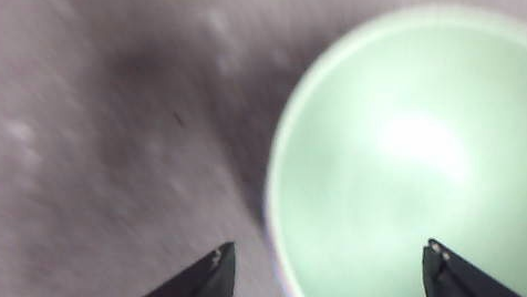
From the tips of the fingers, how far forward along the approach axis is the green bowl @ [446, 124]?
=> Around 162 mm to go.
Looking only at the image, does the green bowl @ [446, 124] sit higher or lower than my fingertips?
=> The green bowl @ [446, 124] is higher in the image.
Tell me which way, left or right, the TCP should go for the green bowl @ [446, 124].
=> Right for the green bowl @ [446, 124].
